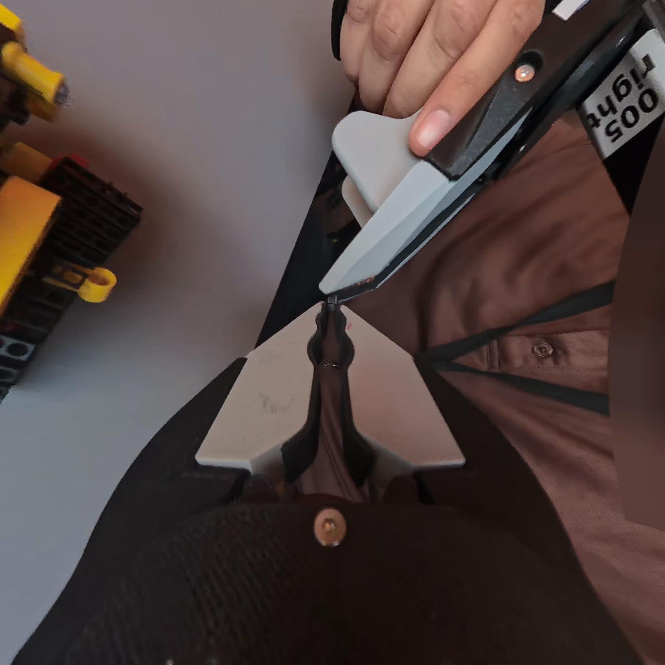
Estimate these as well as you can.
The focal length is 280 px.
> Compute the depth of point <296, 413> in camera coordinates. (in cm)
Around 7.6 centimetres.
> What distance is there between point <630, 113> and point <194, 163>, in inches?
About 7.9 inches, straight-line.
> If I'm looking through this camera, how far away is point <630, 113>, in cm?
The camera is 12.6 centimetres from point <630, 113>.
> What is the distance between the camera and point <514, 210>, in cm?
It's 25.4 centimetres away.
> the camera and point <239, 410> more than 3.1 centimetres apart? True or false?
True.
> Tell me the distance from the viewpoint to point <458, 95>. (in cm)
Approximately 10.3 centimetres.
